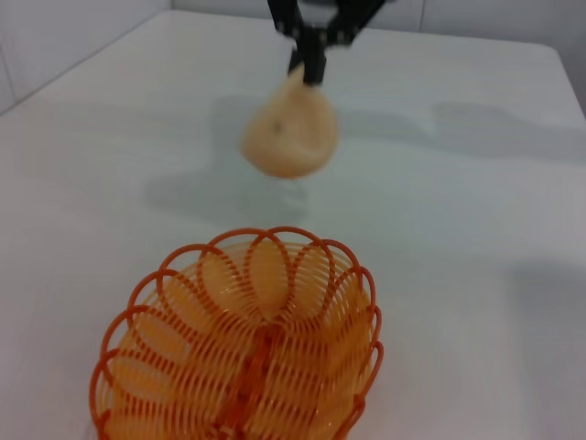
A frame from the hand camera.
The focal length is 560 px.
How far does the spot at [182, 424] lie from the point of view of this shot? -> 30.8 centimetres
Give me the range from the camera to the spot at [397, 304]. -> 38.9 centimetres
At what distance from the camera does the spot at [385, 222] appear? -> 46.4 centimetres
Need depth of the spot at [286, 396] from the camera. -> 32.6 centimetres
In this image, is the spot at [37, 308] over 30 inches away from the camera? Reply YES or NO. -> NO
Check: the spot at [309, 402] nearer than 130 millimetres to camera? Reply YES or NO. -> NO
